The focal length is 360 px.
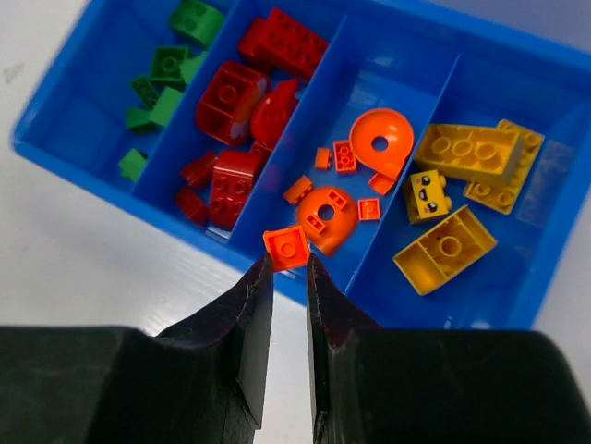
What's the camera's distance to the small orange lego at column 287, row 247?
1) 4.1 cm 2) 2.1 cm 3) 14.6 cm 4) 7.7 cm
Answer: 3)
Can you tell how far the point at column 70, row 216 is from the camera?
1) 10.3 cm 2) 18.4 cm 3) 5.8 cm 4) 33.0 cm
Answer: 4)
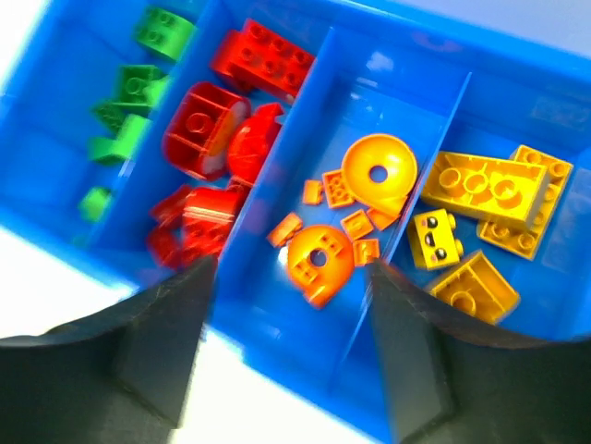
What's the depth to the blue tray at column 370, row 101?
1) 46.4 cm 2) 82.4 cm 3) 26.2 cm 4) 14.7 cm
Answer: 3)
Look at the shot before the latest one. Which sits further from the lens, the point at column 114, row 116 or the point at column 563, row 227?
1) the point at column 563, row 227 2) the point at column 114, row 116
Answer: 2)
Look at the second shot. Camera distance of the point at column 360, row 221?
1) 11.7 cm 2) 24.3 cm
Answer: 2)
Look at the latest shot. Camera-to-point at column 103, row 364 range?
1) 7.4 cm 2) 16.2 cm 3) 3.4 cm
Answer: 1)
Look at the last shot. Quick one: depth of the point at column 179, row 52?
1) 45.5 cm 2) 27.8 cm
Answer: 2)
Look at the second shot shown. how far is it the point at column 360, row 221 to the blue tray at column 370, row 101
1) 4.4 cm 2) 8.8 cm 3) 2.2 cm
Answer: 2)
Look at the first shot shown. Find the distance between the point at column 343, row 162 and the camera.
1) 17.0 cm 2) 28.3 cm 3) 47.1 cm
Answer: 2)
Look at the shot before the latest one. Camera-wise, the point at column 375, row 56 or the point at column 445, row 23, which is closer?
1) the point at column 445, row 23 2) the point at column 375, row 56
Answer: 1)
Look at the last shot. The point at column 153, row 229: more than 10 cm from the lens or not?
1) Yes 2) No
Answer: 1)
